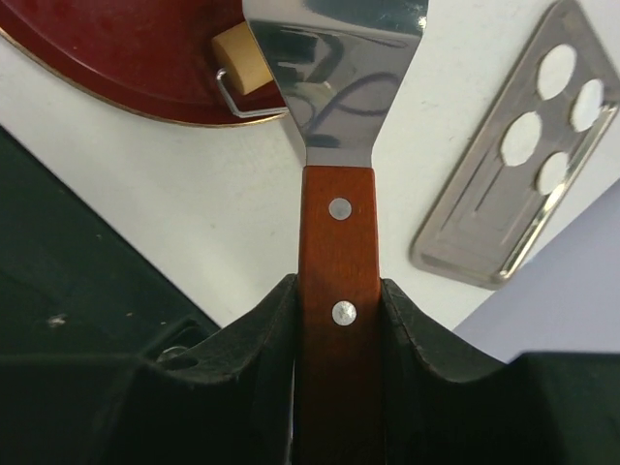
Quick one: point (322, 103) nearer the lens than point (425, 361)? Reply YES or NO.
NO
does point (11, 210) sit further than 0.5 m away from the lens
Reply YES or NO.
NO
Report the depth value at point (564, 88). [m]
Close to 0.505 m.
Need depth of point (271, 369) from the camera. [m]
The camera is 0.079 m from point (271, 369).
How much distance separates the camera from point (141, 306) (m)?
Somewhere near 0.368 m.
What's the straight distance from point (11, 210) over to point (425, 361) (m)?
roughly 0.306 m
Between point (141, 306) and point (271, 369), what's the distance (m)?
Around 0.320 m.
